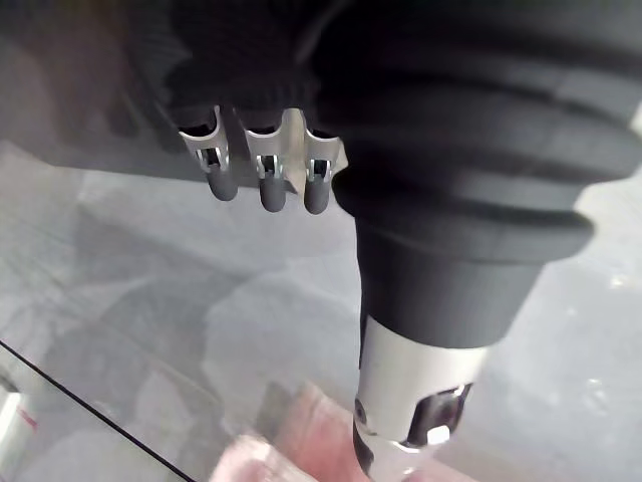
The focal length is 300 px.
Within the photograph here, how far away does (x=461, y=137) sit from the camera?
0.146 ft

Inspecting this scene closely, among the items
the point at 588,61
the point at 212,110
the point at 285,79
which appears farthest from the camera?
the point at 212,110

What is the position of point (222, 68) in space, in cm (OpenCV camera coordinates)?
(-2.3, -4.0, 6.7)

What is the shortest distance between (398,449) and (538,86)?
9.0cm

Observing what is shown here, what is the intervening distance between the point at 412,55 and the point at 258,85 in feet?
0.126

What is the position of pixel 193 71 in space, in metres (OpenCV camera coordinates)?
(-0.030, -0.040, 0.069)

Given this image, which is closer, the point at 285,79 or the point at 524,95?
the point at 524,95

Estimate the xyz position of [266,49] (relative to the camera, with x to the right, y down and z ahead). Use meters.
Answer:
(-0.012, -0.039, 0.059)

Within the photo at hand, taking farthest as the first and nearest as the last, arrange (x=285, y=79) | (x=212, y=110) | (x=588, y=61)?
(x=212, y=110)
(x=285, y=79)
(x=588, y=61)

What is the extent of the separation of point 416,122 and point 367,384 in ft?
0.204

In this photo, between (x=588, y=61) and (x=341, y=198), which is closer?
(x=588, y=61)

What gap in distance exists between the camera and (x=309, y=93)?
0.062m

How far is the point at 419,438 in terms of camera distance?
7.8 centimetres

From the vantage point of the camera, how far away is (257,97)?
70mm

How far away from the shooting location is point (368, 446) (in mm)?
91

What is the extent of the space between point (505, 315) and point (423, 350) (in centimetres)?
1.9

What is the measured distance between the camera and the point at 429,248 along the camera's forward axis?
0.052 meters

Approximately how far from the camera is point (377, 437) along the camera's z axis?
3.39 inches

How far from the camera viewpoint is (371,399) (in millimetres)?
78

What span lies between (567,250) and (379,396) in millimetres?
51

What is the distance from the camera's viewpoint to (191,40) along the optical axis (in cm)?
6.2

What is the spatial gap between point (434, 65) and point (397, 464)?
0.335ft
